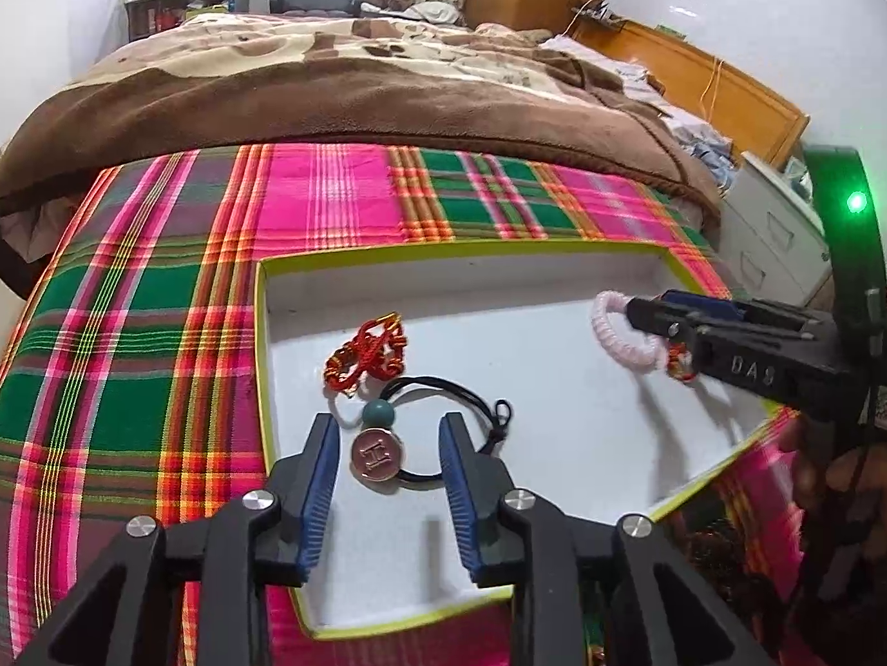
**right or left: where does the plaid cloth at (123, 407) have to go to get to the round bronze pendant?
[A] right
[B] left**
[A]

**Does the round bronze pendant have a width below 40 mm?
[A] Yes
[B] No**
[A]

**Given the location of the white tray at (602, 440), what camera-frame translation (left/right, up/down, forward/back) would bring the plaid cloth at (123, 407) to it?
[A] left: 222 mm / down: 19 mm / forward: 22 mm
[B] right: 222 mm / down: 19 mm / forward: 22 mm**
[B]

